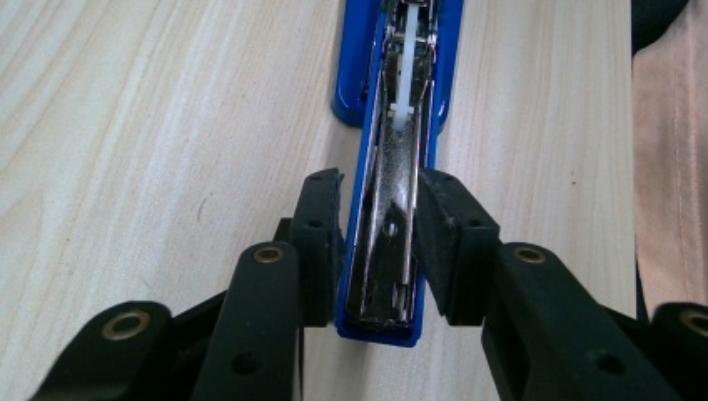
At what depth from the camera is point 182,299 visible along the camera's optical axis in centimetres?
12.9

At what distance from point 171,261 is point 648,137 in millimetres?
223

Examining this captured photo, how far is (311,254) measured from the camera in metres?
0.078

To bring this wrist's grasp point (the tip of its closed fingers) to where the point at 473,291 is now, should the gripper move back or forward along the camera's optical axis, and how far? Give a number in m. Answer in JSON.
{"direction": "back", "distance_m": 0.032}

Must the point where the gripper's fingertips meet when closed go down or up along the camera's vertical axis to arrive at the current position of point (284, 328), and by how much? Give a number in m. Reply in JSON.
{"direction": "down", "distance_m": 0.018}

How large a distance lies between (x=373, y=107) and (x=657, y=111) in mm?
160

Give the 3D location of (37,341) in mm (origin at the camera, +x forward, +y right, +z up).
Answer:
(120, -105, -47)

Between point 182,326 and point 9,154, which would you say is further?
point 9,154

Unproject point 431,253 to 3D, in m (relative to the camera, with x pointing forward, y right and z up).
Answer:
(0.087, 0.018, -0.012)

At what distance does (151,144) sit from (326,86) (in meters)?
0.076

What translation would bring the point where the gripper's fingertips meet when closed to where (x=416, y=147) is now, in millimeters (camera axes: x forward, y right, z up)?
(-7, 8, 17)

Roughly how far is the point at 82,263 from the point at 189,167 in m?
0.050

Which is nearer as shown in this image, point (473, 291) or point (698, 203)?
point (473, 291)

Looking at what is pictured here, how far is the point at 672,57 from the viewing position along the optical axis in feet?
0.606

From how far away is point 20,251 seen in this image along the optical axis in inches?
4.98

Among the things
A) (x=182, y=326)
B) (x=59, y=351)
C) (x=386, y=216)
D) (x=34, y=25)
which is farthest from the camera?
(x=34, y=25)

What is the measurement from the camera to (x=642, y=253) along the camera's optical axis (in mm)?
172

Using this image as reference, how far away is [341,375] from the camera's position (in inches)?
5.06

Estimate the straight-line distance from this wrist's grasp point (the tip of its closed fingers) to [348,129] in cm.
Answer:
5.7

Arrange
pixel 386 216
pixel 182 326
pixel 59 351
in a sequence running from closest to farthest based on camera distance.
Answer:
pixel 182 326 → pixel 386 216 → pixel 59 351

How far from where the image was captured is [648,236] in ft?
0.563

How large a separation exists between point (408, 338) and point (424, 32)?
0.331 ft

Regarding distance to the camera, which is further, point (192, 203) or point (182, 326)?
point (192, 203)

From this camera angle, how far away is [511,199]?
0.158 m

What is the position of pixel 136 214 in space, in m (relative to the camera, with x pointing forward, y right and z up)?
(0.135, -0.082, -0.005)

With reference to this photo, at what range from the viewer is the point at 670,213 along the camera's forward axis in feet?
0.554
